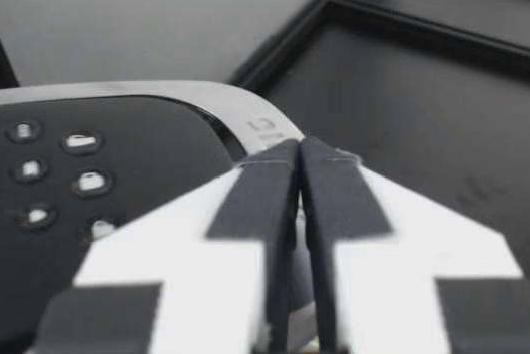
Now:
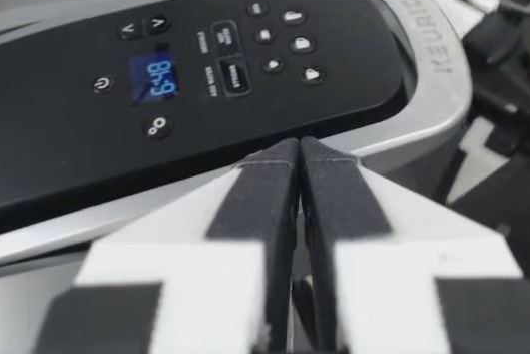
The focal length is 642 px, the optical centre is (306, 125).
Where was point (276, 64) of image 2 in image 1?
[42, 215]
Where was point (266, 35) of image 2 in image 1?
[32, 170]
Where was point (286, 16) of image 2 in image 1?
[70, 141]
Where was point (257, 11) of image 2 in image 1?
[25, 135]
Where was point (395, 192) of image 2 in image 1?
on the gripper
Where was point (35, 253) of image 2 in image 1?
out of view
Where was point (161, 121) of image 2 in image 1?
out of view
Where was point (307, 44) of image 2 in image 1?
[100, 182]
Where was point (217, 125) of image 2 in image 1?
out of view
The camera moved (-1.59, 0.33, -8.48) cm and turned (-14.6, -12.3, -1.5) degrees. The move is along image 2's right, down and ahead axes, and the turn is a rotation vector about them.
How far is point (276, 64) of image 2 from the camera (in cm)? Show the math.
Match in image 1: (42, 215)
Lens distortion: small
With the camera's turn undone = (42, 215) rotated by (14.6, 12.3, 1.5) degrees = (193, 45)
Disparity in x = 193 - 276 = -83 px
Pixels from centre = 193 - 306 = -113 px
Depth = (focal length * move right - pixels from centre * move ahead) / disparity = (642 * (-1.59) - (-113) * (-8.48)) / (-83) = (-1020.78 - 958.24) / (-83) = -1979.02 / (-83) = 23.8 cm
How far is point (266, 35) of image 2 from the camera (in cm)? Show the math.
Match in image 1: (32, 170)
Lens distortion: small
With the camera's turn undone = (32, 170) rotated by (14.6, 12.3, 1.5) degrees = (182, 2)
Disparity in x = 182 - 266 = -84 px
Pixels from centre = 182 - 306 = -124 px
Depth = (focal length * move right - pixels from centre * move ahead) / disparity = (642 * (-1.59) - (-124) * (-8.48)) / (-84) = (-1020.78 - 1051.52) / (-84) = -2072.3 / (-84) = 24.7 cm
